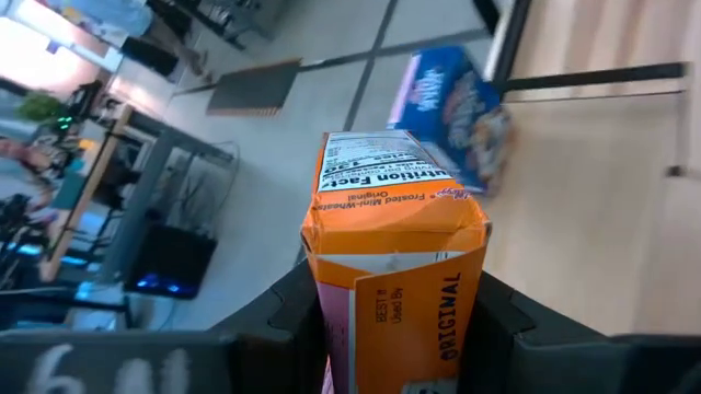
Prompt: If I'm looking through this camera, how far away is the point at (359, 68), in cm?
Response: 229.6 cm

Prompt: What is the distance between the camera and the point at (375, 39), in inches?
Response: 90.5 in

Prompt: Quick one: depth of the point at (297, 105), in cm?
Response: 264.7 cm

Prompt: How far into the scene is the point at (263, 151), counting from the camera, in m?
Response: 2.739 m

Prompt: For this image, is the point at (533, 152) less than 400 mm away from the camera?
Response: Yes

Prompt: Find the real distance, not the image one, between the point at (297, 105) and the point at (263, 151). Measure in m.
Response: 0.440 m

